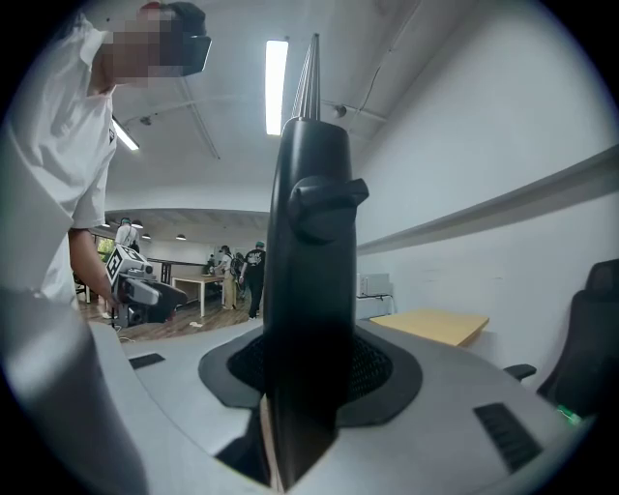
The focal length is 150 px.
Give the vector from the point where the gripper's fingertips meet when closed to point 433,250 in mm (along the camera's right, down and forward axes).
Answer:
(1185, -2, 1047)

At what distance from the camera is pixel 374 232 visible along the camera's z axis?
205.8 cm

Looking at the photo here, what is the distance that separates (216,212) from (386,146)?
11.288 feet

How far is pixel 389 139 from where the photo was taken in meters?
1.600

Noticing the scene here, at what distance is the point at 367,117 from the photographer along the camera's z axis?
164.6 centimetres

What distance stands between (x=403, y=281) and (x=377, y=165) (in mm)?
1680

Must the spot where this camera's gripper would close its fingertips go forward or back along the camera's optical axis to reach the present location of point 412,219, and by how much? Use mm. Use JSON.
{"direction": "forward", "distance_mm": 1253}

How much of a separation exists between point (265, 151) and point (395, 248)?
2.936 m

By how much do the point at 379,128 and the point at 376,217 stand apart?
1417mm

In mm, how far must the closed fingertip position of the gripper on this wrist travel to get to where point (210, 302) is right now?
4652

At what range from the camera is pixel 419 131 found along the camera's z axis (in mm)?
1100

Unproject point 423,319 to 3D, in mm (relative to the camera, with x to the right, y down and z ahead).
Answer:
(814, 536, 835)

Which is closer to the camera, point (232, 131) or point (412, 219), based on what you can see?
point (412, 219)

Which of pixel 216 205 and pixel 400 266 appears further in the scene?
pixel 216 205

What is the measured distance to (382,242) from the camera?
6.421 feet

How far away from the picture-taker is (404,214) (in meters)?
1.471

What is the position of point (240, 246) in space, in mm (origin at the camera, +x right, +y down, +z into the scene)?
(-2678, 20, 5271)

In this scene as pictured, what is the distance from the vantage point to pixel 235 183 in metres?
2.832

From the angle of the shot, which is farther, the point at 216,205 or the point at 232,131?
the point at 216,205

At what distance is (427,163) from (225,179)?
11.470ft

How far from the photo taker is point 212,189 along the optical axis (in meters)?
2.700

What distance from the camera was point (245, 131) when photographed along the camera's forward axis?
2092 millimetres

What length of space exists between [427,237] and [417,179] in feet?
2.016

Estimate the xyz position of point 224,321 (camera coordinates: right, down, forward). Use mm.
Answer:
(-1620, 1441, 2356)

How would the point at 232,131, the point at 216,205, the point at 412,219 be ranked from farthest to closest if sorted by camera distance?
1. the point at 216,205
2. the point at 232,131
3. the point at 412,219

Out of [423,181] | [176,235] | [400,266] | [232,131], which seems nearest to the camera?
[423,181]

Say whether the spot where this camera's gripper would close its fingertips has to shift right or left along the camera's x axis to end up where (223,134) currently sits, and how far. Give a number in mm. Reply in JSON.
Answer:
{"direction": "left", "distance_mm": 1585}
